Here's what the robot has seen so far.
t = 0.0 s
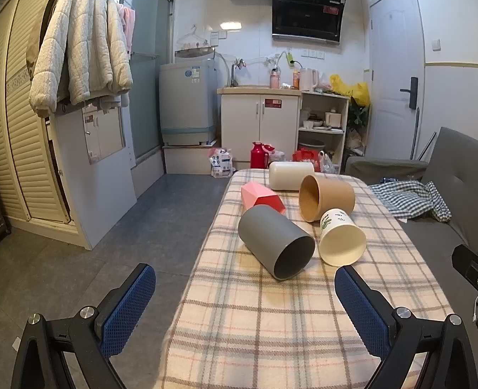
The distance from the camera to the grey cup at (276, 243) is 259 millimetres.
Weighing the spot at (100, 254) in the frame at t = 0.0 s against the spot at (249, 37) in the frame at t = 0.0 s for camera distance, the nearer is the spot at (100, 254) in the frame at t = 0.0 s.
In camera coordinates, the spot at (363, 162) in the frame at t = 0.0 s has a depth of 1042 millimetres.
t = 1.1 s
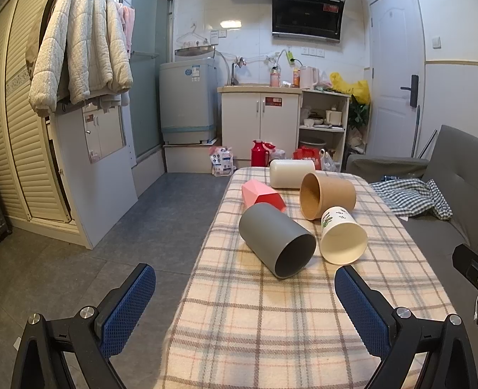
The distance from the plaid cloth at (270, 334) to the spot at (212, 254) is 157 millimetres.
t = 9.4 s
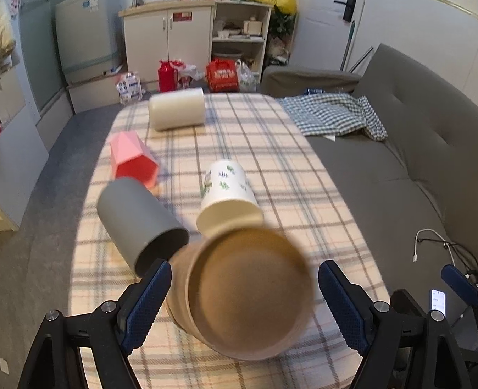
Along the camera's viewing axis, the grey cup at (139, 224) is 186 millimetres out.
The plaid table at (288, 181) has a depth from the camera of 334 millimetres.
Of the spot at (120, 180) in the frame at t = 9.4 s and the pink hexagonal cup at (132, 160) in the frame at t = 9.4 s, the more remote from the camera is the pink hexagonal cup at (132, 160) in the frame at t = 9.4 s.
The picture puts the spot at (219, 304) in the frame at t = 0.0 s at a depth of 242 millimetres.
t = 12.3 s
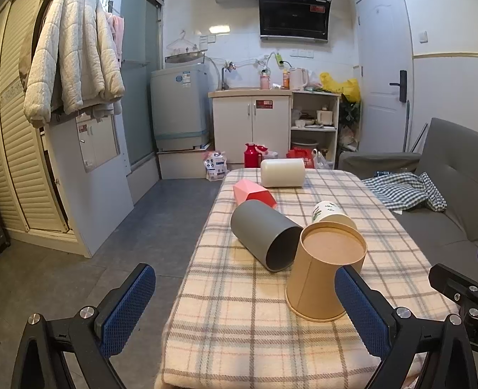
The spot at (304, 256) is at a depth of 203 millimetres.
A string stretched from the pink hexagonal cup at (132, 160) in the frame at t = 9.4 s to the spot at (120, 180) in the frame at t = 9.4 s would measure 44 millimetres.
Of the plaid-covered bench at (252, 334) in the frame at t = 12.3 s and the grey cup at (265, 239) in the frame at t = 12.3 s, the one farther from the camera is the grey cup.
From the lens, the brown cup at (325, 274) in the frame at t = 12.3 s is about 184 millimetres away.
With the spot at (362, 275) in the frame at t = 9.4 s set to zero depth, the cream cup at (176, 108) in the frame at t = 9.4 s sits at 128 millimetres.
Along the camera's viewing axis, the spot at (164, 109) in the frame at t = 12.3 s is 1835 millimetres out.
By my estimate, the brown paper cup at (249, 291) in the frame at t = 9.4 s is 117 millimetres from the camera.
